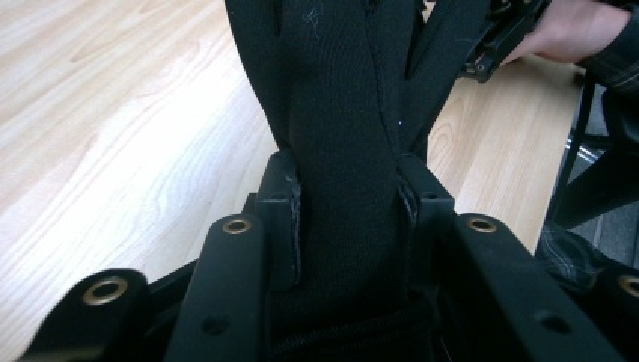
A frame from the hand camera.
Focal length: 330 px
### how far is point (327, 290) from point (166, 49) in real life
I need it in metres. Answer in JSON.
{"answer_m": 0.287}

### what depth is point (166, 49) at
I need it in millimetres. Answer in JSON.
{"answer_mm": 292}

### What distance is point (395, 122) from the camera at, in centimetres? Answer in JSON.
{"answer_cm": 9.6}

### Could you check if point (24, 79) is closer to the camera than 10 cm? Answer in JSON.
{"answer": false}

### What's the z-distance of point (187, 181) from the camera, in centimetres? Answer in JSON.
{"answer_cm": 25.2}

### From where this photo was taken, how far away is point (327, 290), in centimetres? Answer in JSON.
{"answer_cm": 9.2}

